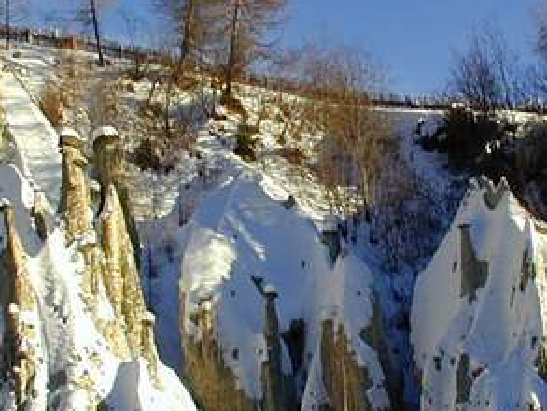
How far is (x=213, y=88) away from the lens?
1233 inches

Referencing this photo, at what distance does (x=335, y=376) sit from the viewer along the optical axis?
50.7ft

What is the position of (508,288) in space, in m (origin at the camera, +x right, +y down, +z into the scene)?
(3.69, 1.31, 14.83)

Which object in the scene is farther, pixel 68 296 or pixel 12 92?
pixel 12 92

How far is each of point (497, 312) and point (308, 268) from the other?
13.3 feet

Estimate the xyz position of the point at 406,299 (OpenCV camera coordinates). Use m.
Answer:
(2.59, 1.84, 18.62)

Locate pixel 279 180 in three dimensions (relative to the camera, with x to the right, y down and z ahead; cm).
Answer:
(16, -66, 2503)

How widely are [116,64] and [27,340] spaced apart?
22964 millimetres

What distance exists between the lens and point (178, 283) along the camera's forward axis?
1857cm

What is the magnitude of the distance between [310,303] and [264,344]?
139cm

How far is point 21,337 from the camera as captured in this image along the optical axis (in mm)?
13645

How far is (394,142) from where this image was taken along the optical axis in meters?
27.9

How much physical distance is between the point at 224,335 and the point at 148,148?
10.4m

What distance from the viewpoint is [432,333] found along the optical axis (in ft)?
52.0

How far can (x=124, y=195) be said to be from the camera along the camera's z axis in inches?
711

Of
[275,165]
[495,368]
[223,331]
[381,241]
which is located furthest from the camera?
[275,165]

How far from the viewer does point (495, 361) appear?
14.2m

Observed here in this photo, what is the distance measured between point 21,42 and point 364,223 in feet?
76.1

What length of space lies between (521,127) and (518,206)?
484 inches

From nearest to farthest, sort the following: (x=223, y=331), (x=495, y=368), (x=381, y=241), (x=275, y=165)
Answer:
(x=495, y=368) < (x=223, y=331) < (x=381, y=241) < (x=275, y=165)

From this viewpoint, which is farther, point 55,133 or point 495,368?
point 55,133

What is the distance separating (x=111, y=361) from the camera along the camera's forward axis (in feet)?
46.1
